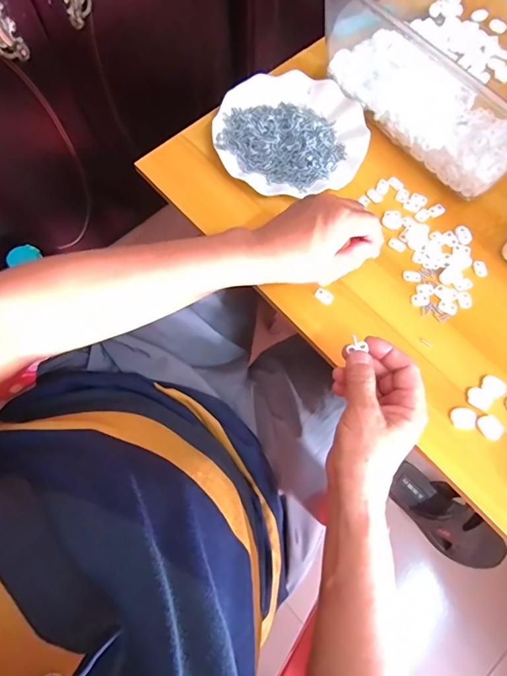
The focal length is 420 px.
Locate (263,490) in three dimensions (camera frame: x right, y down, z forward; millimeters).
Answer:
(11, 162, 441)

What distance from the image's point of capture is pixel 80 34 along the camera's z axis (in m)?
0.627

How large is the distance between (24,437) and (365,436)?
27.3cm

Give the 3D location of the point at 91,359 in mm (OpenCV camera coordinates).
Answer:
(-183, 24, 470)

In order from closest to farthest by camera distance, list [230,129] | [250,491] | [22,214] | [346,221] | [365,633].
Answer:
[365,633] < [346,221] < [250,491] < [230,129] < [22,214]

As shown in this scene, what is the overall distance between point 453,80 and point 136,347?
1.765ft

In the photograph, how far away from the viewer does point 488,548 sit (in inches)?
30.96

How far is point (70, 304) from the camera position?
33.2cm

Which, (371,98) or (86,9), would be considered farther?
(86,9)

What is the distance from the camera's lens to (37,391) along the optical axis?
1.473 feet

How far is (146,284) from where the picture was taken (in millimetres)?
359

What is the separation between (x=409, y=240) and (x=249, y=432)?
284 millimetres

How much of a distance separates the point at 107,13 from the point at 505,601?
1.277 metres

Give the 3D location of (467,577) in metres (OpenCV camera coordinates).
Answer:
(0.453, 0.508, 0.879)

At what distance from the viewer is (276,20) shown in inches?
32.16

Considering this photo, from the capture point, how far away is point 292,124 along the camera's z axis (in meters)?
0.511

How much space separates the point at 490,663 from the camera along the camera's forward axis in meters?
0.770

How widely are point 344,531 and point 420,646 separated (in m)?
0.764

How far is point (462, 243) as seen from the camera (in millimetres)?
477

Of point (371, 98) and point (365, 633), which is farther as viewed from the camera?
point (371, 98)

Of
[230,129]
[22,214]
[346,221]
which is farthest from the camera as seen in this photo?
[22,214]

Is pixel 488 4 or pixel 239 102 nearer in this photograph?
pixel 239 102

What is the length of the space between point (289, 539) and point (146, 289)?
0.311 metres
